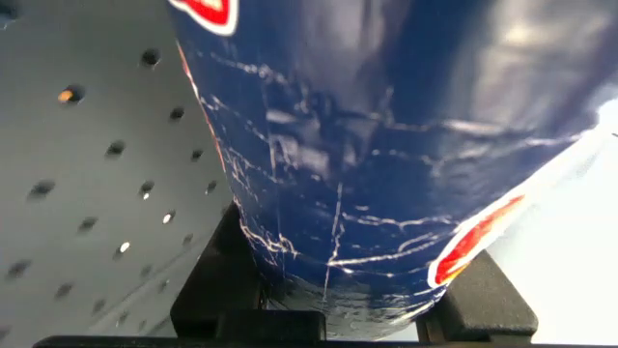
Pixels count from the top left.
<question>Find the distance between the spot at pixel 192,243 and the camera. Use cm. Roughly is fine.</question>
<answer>I'd say 18cm.</answer>
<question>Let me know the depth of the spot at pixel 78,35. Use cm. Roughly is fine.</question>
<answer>It's roughly 9cm from the lens.</answer>
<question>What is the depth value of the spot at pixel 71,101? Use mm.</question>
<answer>Maybe 94mm.</answer>
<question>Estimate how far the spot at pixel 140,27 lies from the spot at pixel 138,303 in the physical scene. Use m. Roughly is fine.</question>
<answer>Estimated: 0.14m.</answer>
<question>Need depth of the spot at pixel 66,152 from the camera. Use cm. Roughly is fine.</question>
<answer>I'd say 10cm.</answer>
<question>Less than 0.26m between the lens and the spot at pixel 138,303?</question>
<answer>yes</answer>
